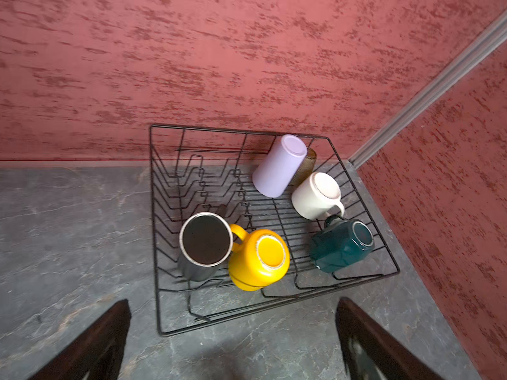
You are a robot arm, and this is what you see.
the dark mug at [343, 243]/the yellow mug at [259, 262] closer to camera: The yellow mug
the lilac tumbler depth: 18.7 inches
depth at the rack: 21.6 inches
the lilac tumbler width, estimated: 2.7 inches
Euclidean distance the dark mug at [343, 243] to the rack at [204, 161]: 14.0 inches
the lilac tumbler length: 5.7 inches
